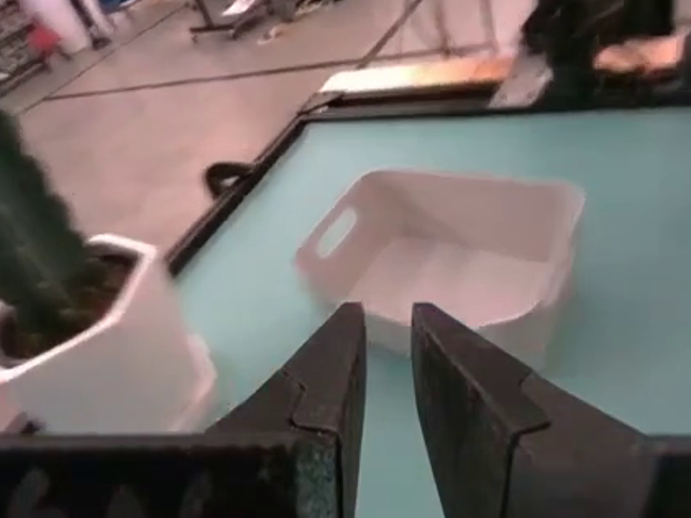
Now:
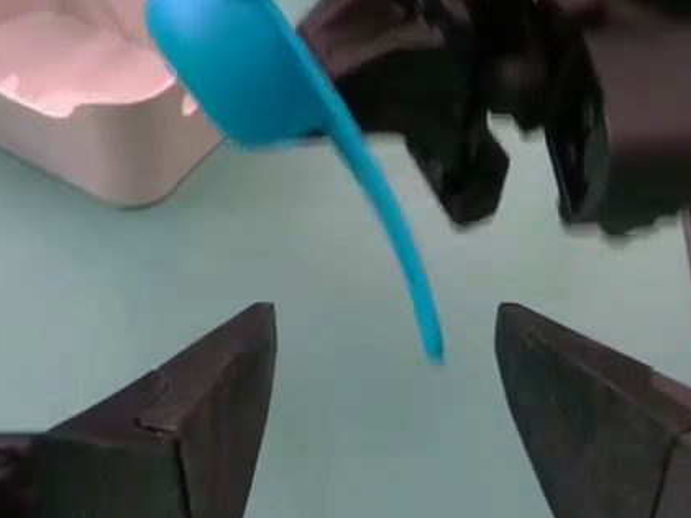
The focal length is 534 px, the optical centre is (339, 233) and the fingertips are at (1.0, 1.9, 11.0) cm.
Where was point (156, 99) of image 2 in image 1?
[526, 314]
